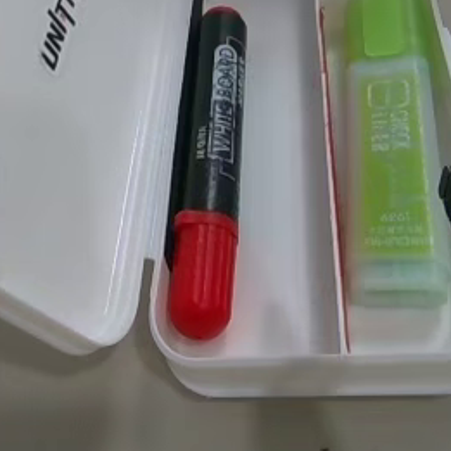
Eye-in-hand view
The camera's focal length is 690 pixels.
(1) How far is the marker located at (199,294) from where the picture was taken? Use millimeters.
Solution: Approx. 167 mm
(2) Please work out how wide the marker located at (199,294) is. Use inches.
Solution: Approx. 0.6 in
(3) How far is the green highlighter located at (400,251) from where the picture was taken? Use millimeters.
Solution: Approx. 160 mm
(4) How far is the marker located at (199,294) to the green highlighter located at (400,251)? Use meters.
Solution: Approx. 0.049 m
